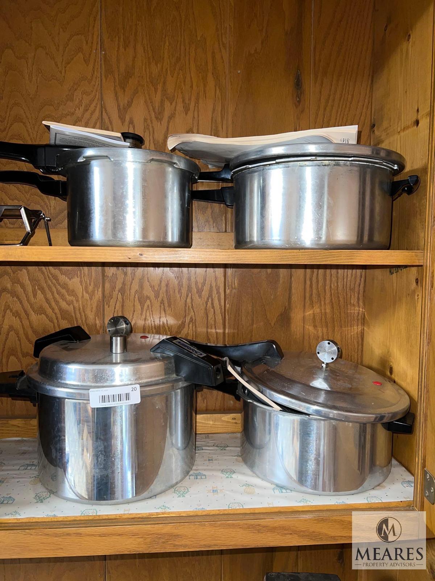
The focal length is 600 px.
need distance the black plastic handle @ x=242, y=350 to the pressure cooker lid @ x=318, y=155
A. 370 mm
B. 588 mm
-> A. 370 mm
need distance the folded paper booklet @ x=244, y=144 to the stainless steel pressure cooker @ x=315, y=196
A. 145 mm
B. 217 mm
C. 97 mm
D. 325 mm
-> A. 145 mm
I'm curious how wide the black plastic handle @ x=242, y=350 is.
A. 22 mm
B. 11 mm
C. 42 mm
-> C. 42 mm
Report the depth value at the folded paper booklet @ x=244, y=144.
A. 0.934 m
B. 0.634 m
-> A. 0.934 m
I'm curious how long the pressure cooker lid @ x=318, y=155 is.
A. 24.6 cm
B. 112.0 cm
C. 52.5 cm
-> A. 24.6 cm
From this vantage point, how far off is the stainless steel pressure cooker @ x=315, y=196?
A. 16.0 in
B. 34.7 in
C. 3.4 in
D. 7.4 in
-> B. 34.7 in
